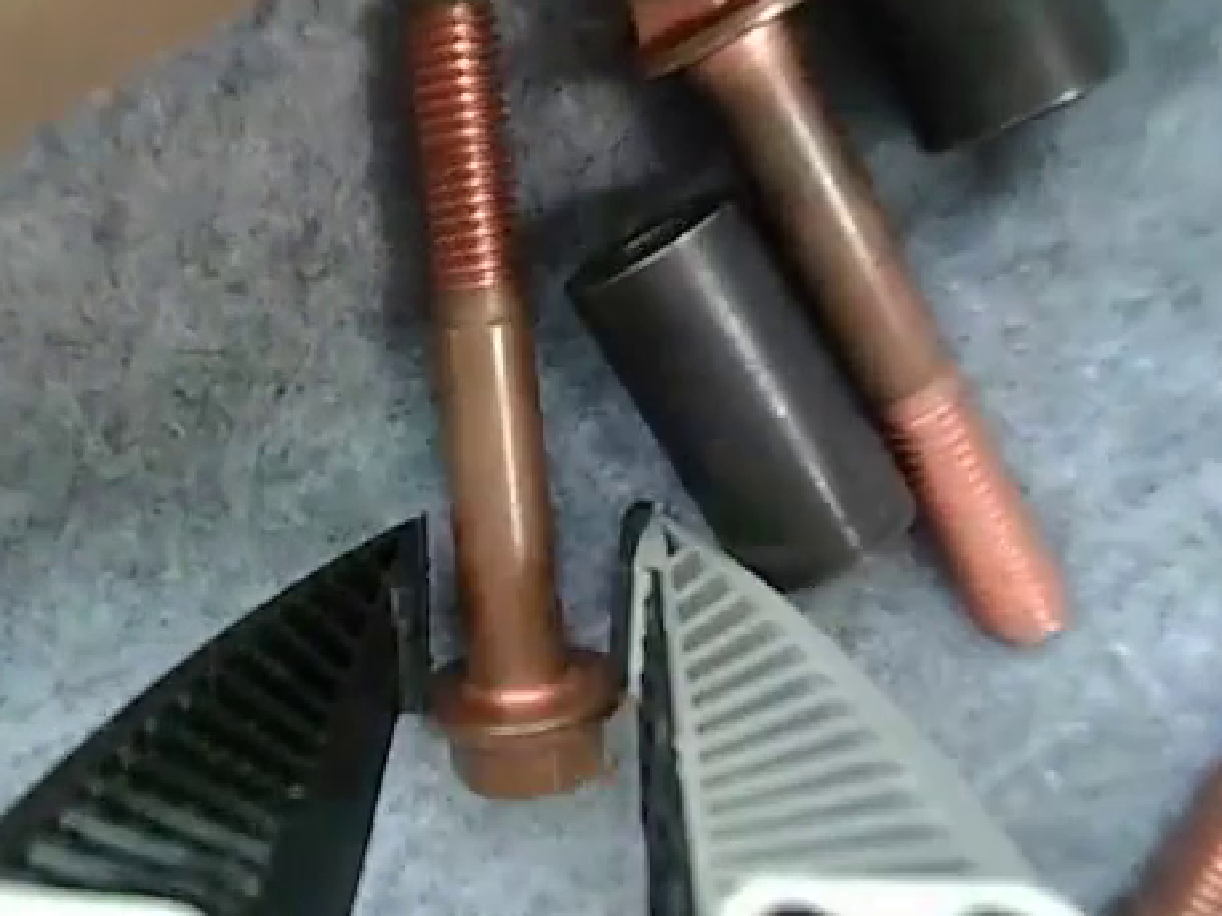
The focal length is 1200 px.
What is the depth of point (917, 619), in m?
0.12
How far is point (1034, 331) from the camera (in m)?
0.11
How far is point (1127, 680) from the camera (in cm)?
11.7
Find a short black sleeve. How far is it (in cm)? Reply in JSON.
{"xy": [738, 390], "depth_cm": 10.0}
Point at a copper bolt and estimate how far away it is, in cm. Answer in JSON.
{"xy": [496, 406], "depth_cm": 10.6}
